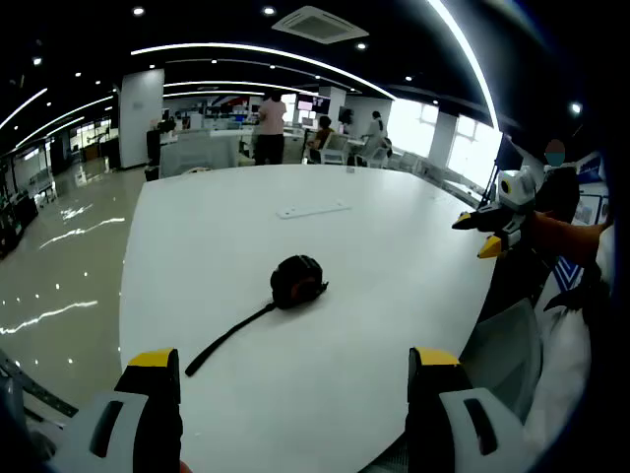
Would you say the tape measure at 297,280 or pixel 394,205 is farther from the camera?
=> Of the two, the tape measure at 297,280 and pixel 394,205, the farther is pixel 394,205.
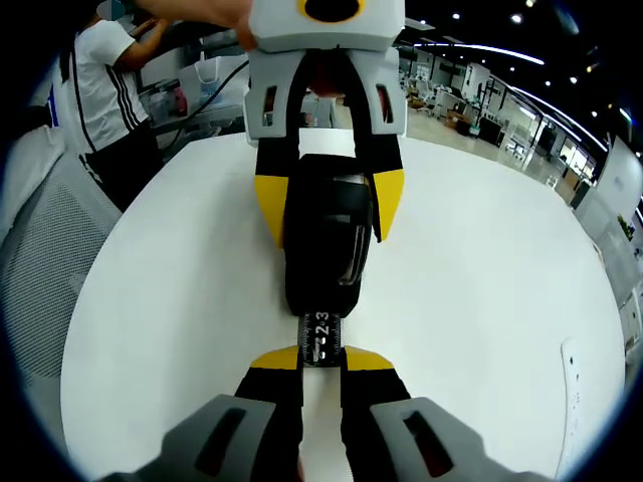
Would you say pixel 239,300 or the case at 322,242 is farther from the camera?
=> Of the two, pixel 239,300 and the case at 322,242, the farther is pixel 239,300.
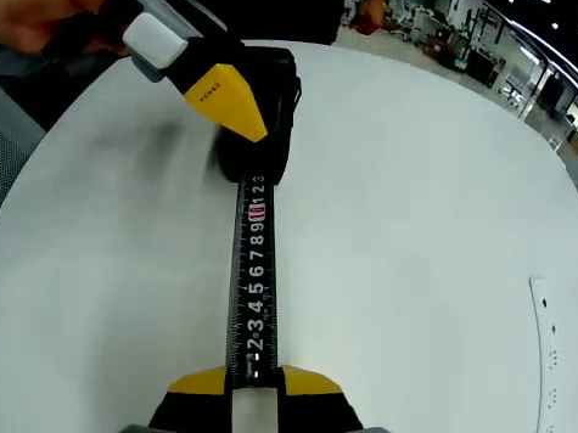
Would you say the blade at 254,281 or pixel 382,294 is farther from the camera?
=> Of the two, the blade at 254,281 and pixel 382,294, the farther is pixel 382,294.
